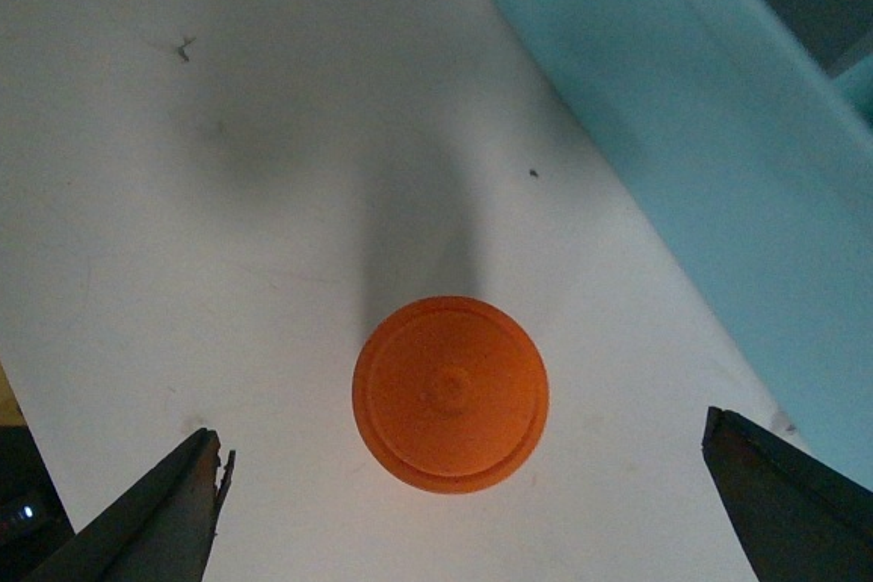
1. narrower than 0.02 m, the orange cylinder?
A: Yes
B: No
B
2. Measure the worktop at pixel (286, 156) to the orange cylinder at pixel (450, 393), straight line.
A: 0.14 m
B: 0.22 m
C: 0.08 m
A
